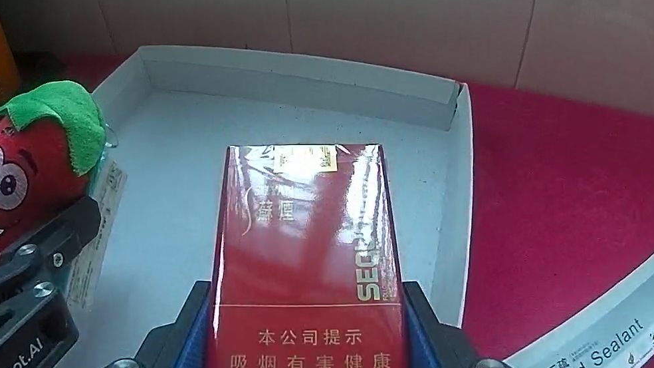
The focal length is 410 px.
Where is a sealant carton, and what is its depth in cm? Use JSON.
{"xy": [610, 339], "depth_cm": 14.0}
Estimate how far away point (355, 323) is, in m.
0.101
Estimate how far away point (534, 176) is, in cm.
24.5
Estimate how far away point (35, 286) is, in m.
0.097
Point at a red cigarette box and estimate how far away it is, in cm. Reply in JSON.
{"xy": [308, 279], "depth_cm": 10.8}
